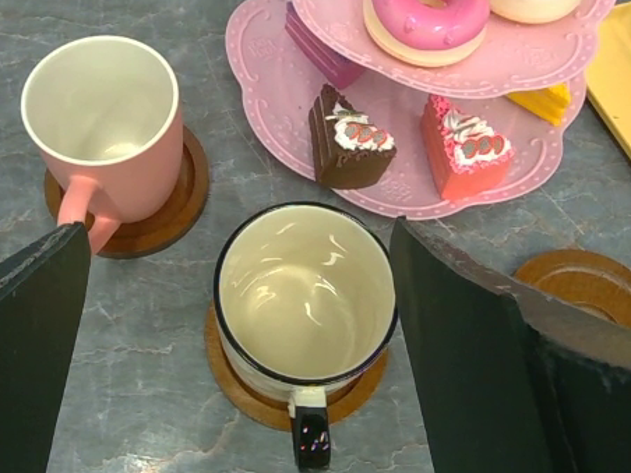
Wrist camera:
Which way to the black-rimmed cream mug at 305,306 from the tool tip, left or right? Right.
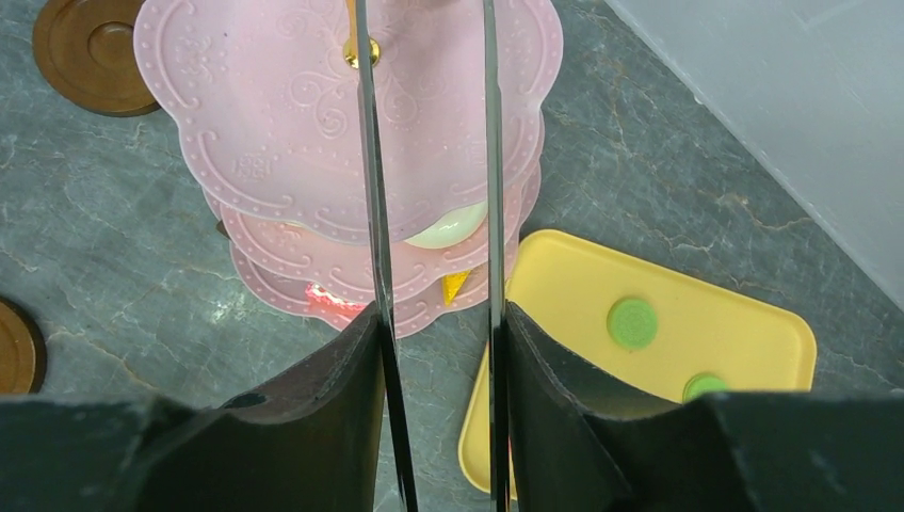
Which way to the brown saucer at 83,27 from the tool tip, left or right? Left.
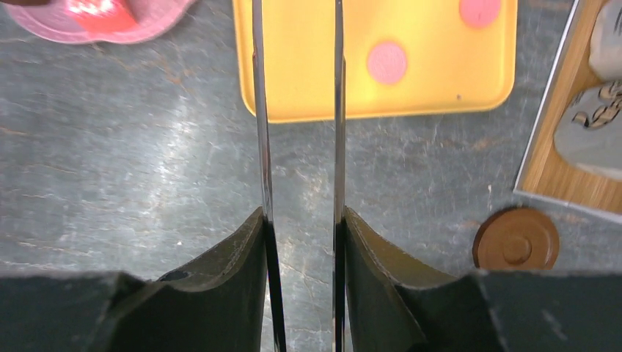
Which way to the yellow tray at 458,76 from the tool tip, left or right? Right.
